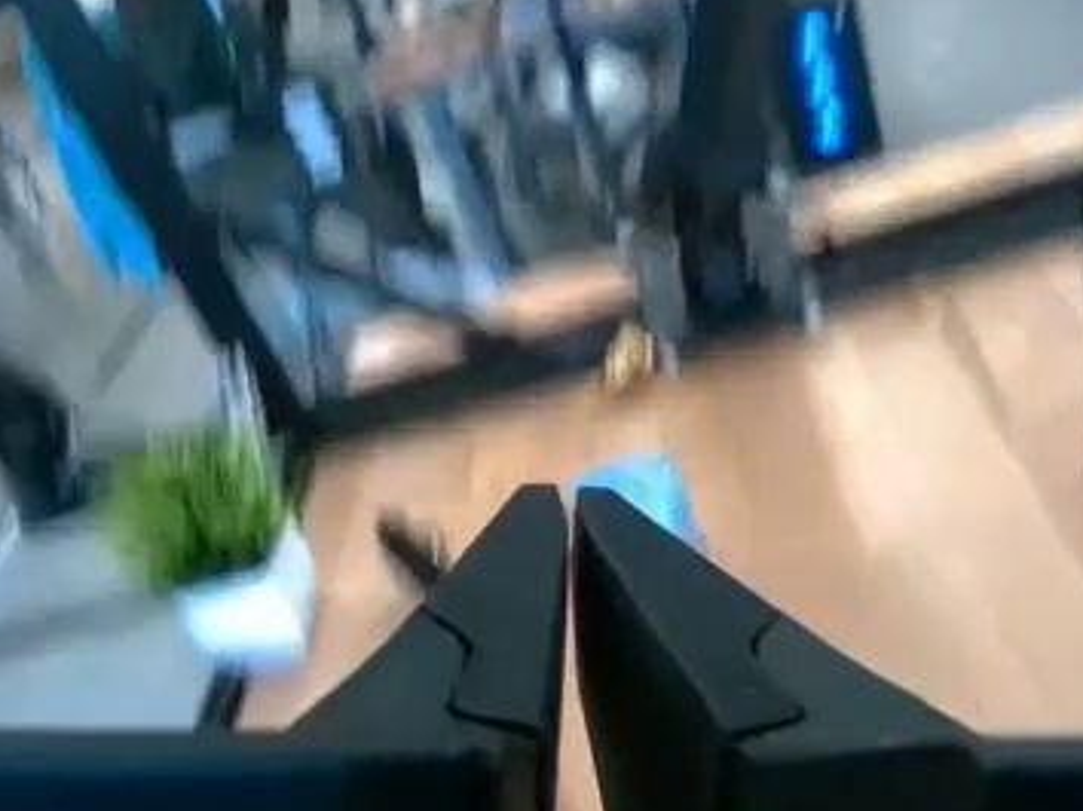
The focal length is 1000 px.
[INFO] width of the plant located at (x=197, y=515): 10 cm
